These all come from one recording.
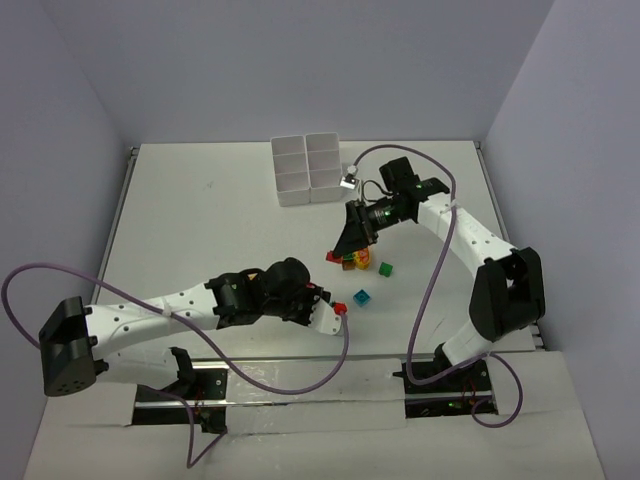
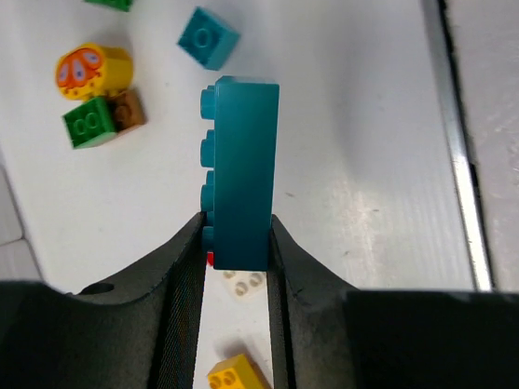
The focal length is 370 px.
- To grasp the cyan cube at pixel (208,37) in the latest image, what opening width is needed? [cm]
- ~3.6cm
